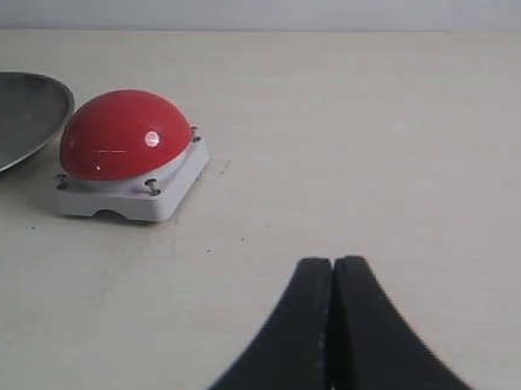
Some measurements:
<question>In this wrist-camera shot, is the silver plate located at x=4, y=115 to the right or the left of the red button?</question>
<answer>left</answer>
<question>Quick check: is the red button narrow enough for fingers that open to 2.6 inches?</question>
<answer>no</answer>
